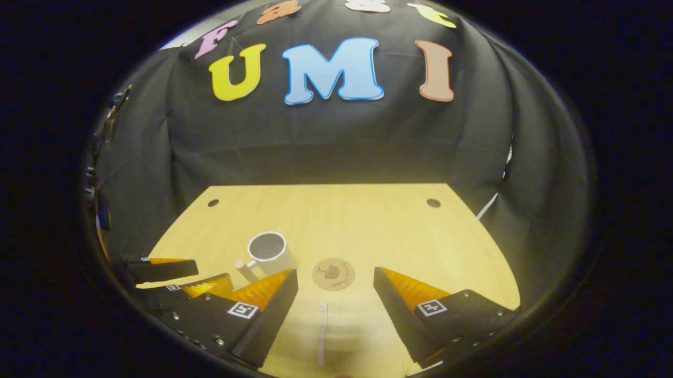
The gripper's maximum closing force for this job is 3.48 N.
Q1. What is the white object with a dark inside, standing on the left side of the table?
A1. A cup or mug

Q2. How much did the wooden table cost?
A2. I can't tell the table's price from a photo.

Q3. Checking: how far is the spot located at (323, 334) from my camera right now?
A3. about 21.2 cm

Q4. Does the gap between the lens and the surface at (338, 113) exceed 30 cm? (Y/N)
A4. Y

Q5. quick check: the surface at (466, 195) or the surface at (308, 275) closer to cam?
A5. the surface at (308, 275)

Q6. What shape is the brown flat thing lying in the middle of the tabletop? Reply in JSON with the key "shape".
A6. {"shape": "round"}

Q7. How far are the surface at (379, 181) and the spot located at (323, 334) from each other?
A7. about 61.5 cm

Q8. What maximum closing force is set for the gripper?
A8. 3.48 N

